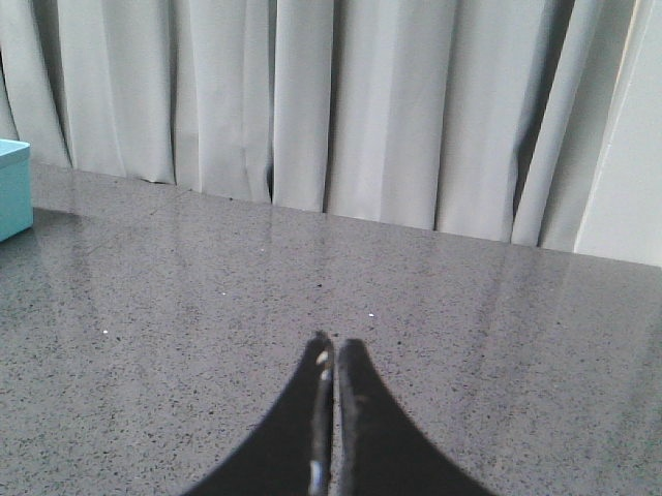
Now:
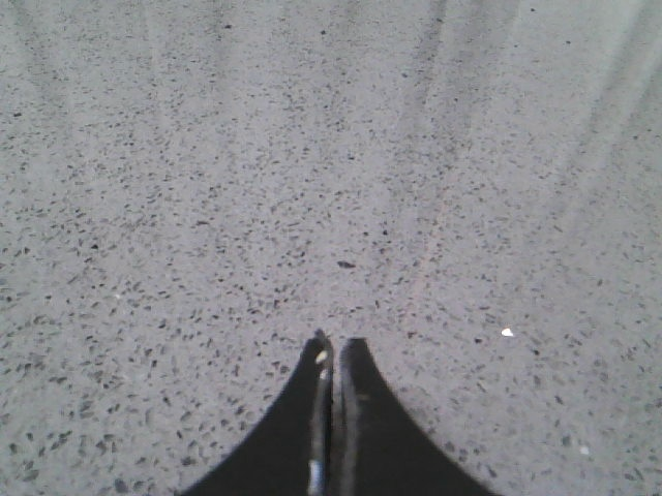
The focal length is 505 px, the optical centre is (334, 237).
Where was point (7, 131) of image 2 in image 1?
[205, 427]
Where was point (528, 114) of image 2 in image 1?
[540, 435]
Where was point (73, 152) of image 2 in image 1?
hidden
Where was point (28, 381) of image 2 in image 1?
out of view
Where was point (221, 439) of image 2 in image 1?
out of view
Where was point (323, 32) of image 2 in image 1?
[399, 343]
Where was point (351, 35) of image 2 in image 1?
[418, 346]
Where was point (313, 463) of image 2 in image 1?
on the gripper
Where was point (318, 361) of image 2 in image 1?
on the gripper
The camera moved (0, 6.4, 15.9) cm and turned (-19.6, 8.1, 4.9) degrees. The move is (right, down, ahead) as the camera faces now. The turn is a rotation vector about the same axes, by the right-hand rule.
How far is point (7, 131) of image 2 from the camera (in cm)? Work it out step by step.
Match in image 1: (205, 427)
Lens distortion: small
Corrected for the turn = (205, 427) rotated by (19.6, -8.1, -4.9) degrees = (146, 263)
Parallax in x = 146 - 7 = 139 px
Pixels from centre = 146 - 334 = -188 px
Depth = (focal length * move right - pixels from centre * move ahead) / parallax = (505 * 0 - (-188) * 15.9) / 139 = (0 - (-2989.2)) / 139 = 2989.2 / 139 = 21.5 cm
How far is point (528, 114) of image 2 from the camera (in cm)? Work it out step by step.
Match in image 1: (540, 435)
Lens distortion: small
Corrected for the turn = (540, 435) rotated by (19.6, -8.1, -4.9) degrees = (458, 235)
Parallax in y = 235 - 114 = 121 px
Pixels from centre = 235 - 237 = -2 px
Depth = (focal length * move down - pixels from centre * move ahead) / parallax = (505 * 6.4 - (-2) * 15.9) / 121 = (3232 - (-31.8)) / 121 = 3263.8 / 121 = 27.0 cm
